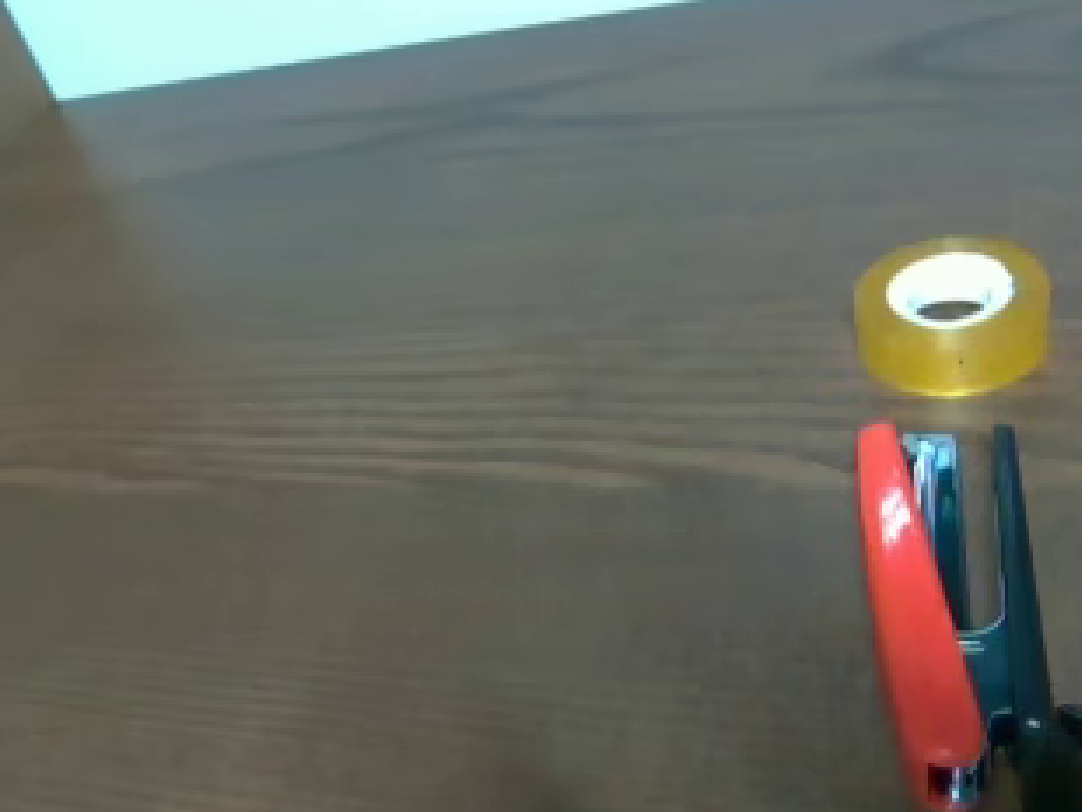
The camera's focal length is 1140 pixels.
- estimated width of the tape roll seen at (954,295): 5 centimetres
- the tape roll seen at (954,295) depth value: 34 centimetres
